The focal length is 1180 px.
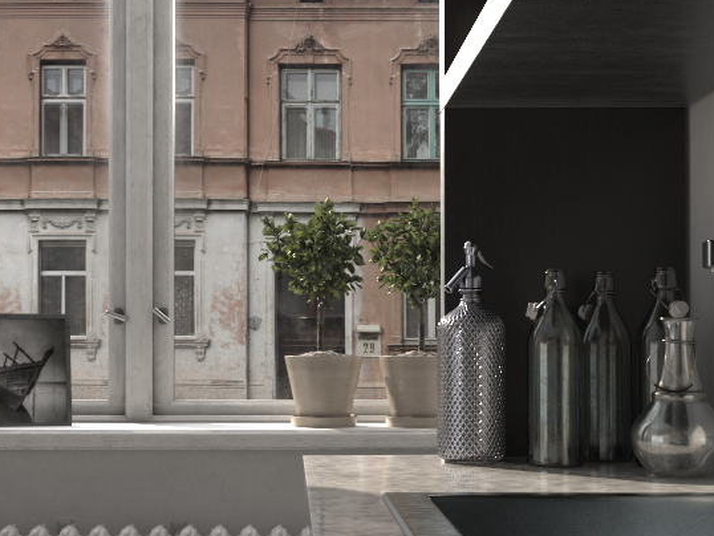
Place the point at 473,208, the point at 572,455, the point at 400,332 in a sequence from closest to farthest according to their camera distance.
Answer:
the point at 572,455
the point at 473,208
the point at 400,332

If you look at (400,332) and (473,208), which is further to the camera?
(400,332)

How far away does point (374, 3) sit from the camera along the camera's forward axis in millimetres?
2905

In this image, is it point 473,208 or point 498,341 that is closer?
point 498,341

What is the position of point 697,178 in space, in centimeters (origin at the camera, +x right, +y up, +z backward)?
(55, 14, -197)

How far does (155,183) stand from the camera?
282 cm

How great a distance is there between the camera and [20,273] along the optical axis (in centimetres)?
281

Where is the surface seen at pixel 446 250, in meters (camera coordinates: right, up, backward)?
(0.15, 0.03, -1.97)

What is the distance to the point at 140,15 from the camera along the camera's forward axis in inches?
111

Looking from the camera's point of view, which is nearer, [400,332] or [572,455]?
[572,455]

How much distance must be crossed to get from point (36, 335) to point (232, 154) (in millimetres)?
641

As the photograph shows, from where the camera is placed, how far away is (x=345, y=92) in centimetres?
288

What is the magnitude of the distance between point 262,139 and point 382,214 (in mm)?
344

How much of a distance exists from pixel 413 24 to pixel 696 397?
1.51 m

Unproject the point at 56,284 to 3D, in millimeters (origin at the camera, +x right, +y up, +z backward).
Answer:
(-728, -39, -2813)

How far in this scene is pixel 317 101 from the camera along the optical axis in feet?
9.44

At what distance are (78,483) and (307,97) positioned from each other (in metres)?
1.07

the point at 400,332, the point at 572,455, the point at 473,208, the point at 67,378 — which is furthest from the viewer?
the point at 400,332

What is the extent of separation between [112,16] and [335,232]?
0.80 m

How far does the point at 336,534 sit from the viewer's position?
1.13m

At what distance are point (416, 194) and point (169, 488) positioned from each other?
92 centimetres

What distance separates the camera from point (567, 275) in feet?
6.49

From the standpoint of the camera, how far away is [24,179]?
283cm
